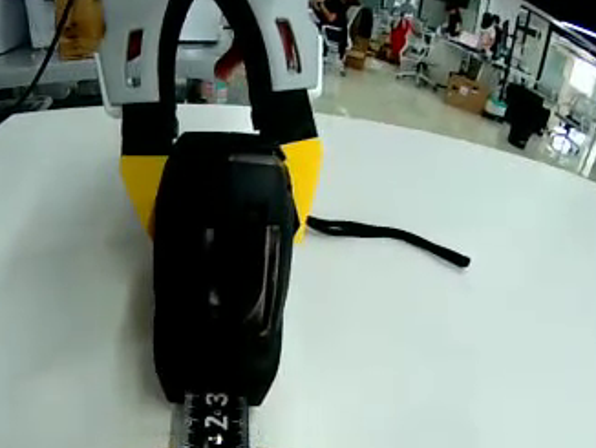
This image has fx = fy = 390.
Can you tell how much farther the camera is from point <187, 61> than from point <223, 395>?
(a) 129.5 centimetres (b) 241.8 centimetres (c) 451.4 centimetres (d) 69.4 centimetres
d
distance from camera to point <249, 202>?
(a) 10.8 centimetres (b) 5.4 centimetres (c) 2.8 centimetres (d) 21.3 centimetres
a
State how much farther from the camera point <364, 74> is than point <125, 244>.
(a) 1360.5 centimetres (b) 760.7 centimetres (c) 425.3 centimetres
c
How much distance lies between point <187, 61> and point <249, 202>, point to point?
(a) 82.9 centimetres (b) 50.9 centimetres
a
Depth estimate for point <525, 344>, please.
(a) 37.9 centimetres (b) 19.4 centimetres (c) 74.1 centimetres (d) 144.9 centimetres
b
Point <359, 286> closer than 40 centimetres to the lens?
(a) No (b) Yes
b
